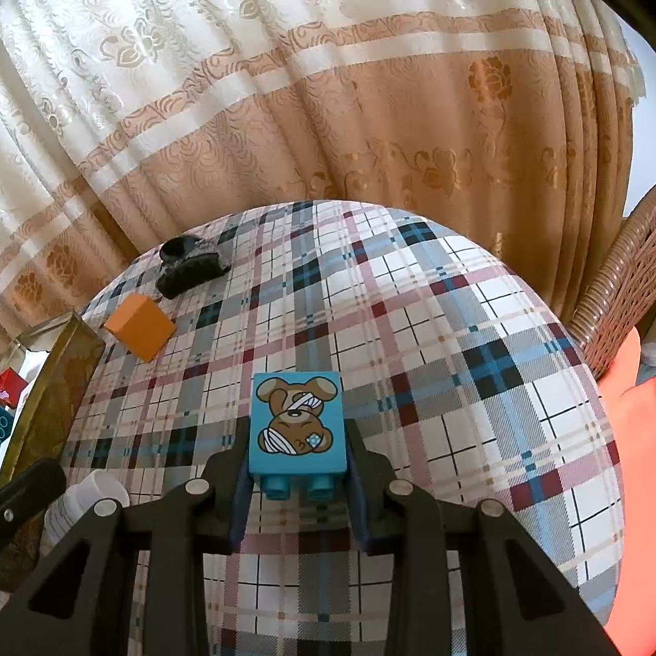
Name the side of the blue toy brick at column 296, row 429 where the orange block at column 139, row 325 is, left or right.
left
Interpolating halfway from the blue toy brick at column 296, row 429 toward the orange block at column 139, row 325, is the new point to the right or left of where you started?
left
